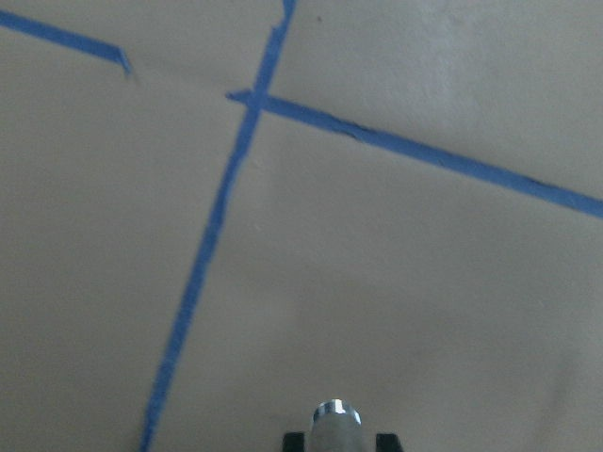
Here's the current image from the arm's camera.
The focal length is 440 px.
Q: Give the depth of the point at column 168, row 366 relative to the camera. Use centimetres. Return JSON.
A: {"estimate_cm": 25.8}
Q: The point at column 480, row 311: more than 10 centimetres from the lens or not? Return JSON.
A: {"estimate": true}
Q: How much distance lies between the point at column 247, row 37 and the point at column 480, row 311, point to point, in centimetres? Return JSON.
A: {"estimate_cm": 21.4}
Q: In the actual world, the point at column 98, row 356 is how far from the point at column 168, row 366, in centimetres? Return JSON.
A: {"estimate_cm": 4.3}
Q: What's the distance to the point at column 383, row 405 from the camera position, in centimetres? Return JSON.
A: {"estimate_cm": 24.8}
Q: What's the camera depth reading for the point at column 247, row 37, in centimetres? Return JSON.
A: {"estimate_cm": 26.7}
Q: Please tell me the depth of the point at column 356, row 348 as seen from the camera. Use centimetres. Return JSON.
A: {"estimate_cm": 25.0}
